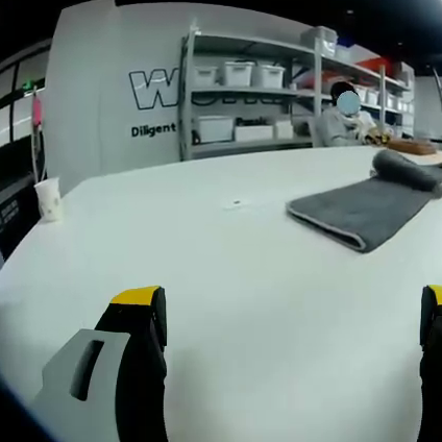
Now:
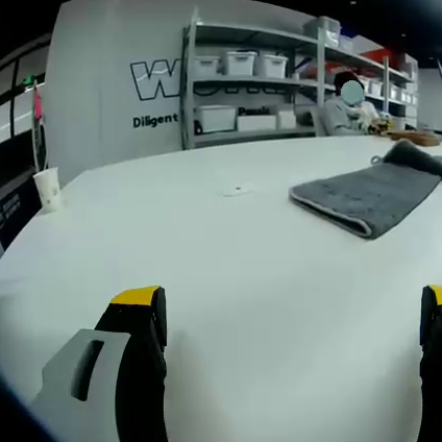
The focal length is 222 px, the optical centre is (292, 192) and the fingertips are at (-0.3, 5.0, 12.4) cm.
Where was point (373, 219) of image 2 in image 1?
[367, 233]
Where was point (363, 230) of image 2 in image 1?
[357, 244]
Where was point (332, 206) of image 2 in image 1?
[327, 221]
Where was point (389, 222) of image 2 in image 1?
[382, 236]
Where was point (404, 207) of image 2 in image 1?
[397, 221]
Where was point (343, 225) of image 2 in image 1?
[338, 239]
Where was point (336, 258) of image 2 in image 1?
[331, 271]
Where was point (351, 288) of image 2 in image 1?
[346, 300]
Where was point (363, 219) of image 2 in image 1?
[357, 233]
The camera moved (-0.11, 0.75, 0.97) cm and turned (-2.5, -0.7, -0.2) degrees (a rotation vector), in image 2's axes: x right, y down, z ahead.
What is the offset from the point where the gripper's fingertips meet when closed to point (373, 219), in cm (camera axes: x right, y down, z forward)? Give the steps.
In image 1: (367, 233)
Lens distortion: small
With the camera's turn undone = (367, 233) rotated by (2.5, 0.7, 0.2) degrees = (369, 223)
Shift in x = 369 − 373 = -4 px, too small to triangulate
Estimated depth ≈ 25.3 cm
Right of the camera ≈ 9.8 cm
Down from the camera ≈ 3.2 cm
From the fingertips = (right, down, depth) − fingertips = (9.8, 3.2, 25.3) − (-0.3, 5.0, 12.4) = (10.1, -1.8, 12.9) cm
Would closing now pinch that exact spot? no
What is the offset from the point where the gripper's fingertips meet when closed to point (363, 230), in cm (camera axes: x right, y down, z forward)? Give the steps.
In image 1: (357, 244)
Lens distortion: small
With the camera's turn undone = (357, 244) rotated by (2.5, 0.7, 0.2) degrees = (359, 234)
Shift in x = 359 − 363 = -4 px, too small to triangulate
Estimated depth ≈ 24.5 cm
Right of the camera ≈ 8.2 cm
Down from the camera ≈ 4.5 cm
From the fingertips = (right, down, depth) − fingertips = (8.2, 4.5, 24.5) − (-0.3, 5.0, 12.4) = (8.5, -0.5, 12.1) cm
Would closing now pinch that exact spot? no
